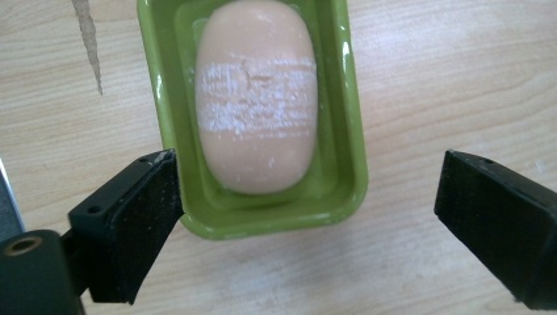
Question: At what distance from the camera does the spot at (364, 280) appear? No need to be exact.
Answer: approximately 0.17 m

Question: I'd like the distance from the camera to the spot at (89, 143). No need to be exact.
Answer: approximately 0.17 m

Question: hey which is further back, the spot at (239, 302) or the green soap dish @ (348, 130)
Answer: the spot at (239, 302)

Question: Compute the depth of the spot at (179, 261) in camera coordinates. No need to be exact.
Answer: approximately 0.17 m

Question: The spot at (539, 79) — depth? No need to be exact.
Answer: approximately 0.16 m

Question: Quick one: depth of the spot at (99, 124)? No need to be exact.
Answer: approximately 0.17 m

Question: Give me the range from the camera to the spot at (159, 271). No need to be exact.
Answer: approximately 0.17 m

